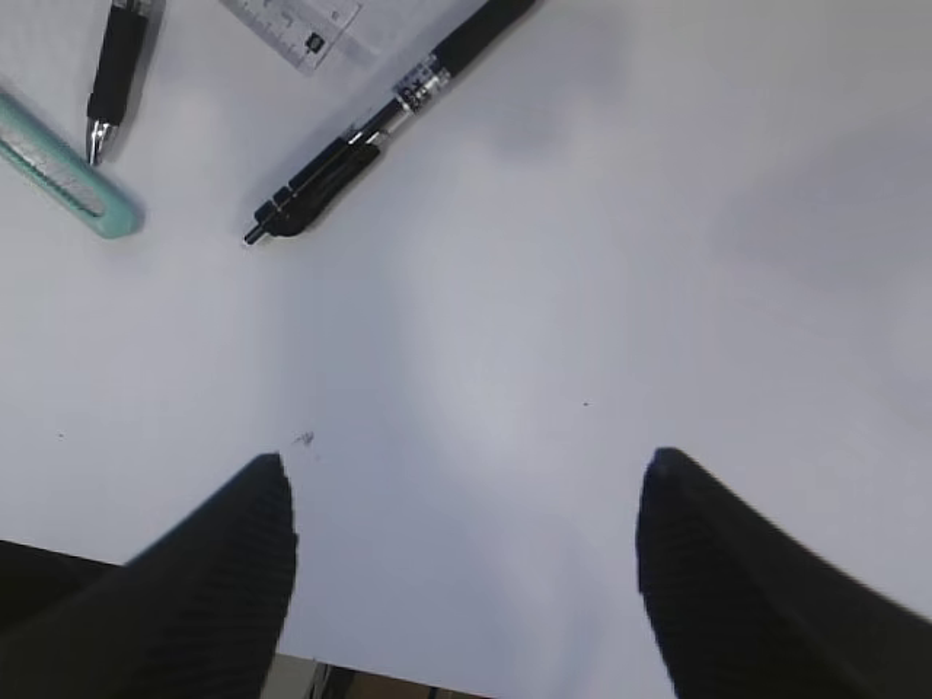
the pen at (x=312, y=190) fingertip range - 0.161 meters
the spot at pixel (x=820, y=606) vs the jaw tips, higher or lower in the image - lower
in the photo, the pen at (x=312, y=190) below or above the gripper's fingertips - above
